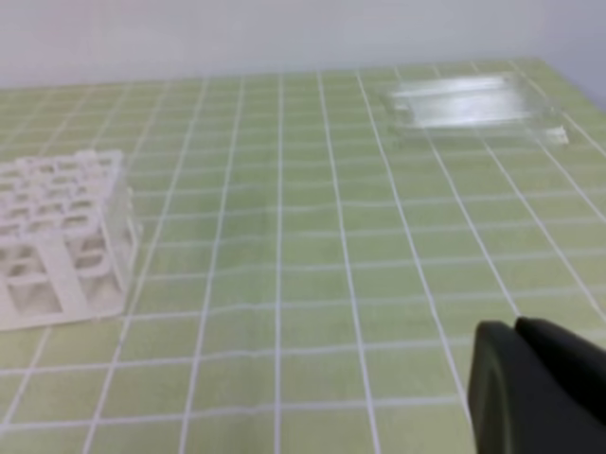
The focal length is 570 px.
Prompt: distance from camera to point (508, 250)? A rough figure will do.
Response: 395 mm

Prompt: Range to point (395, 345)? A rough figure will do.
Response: 323 mm

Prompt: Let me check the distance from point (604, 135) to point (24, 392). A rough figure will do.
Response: 522 mm

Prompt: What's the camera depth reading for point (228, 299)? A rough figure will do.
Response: 365 mm

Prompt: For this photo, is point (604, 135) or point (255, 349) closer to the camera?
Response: Point (255, 349)

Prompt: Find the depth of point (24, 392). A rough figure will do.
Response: 308 mm

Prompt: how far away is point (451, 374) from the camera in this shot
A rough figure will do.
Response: 304 mm

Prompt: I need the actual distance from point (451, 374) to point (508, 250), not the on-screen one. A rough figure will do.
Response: 128 mm

